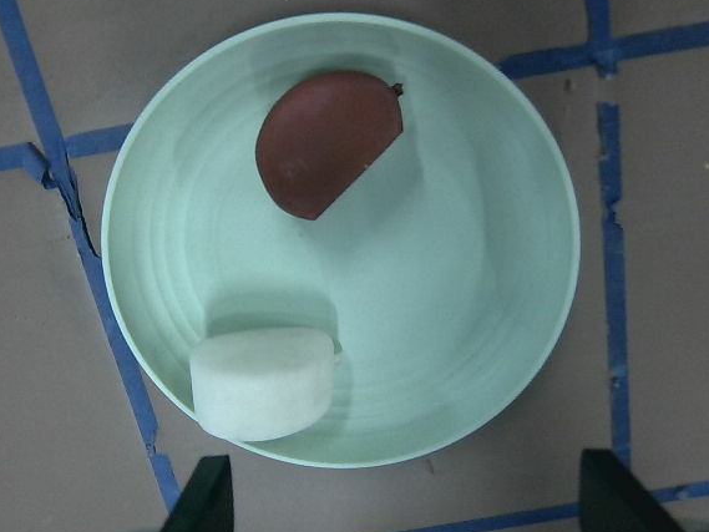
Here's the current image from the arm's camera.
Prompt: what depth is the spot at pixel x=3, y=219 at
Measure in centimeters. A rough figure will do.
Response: I'd say 26 centimeters.

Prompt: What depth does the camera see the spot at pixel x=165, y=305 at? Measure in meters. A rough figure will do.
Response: Estimated at 0.26 meters.

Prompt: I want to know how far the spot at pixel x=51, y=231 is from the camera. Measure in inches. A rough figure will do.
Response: I'd say 10 inches.

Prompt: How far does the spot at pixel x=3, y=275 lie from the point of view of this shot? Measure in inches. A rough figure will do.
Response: The depth is 11 inches.

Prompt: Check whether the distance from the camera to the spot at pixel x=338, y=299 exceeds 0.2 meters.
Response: Yes.

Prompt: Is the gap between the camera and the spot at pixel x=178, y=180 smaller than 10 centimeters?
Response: No.

